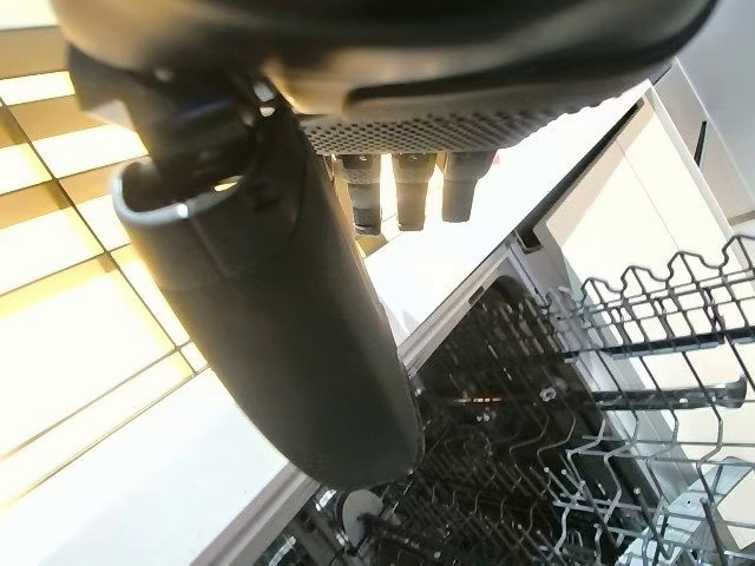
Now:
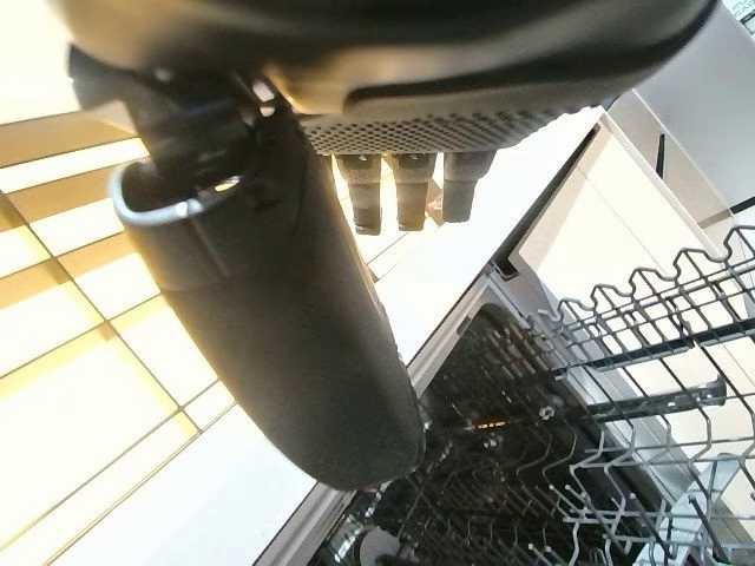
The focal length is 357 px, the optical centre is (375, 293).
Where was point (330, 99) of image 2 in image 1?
on the gripper
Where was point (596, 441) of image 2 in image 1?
[594, 429]
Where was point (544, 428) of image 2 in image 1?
[542, 409]
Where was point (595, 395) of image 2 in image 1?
[601, 382]
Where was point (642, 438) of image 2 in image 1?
[644, 431]
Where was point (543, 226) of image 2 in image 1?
[574, 199]
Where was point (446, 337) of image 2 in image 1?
[459, 305]
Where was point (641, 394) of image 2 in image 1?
[652, 386]
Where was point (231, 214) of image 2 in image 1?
on the gripper
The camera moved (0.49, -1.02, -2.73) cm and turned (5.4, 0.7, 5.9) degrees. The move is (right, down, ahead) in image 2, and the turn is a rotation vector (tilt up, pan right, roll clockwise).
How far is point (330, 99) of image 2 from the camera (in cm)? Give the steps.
In image 1: it moves with the camera, so can't triangulate
Depth by eye ≈ 6.3 cm
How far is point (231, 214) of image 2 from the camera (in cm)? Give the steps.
In image 1: it moves with the camera, so can't triangulate
Depth by eye ≈ 5.5 cm
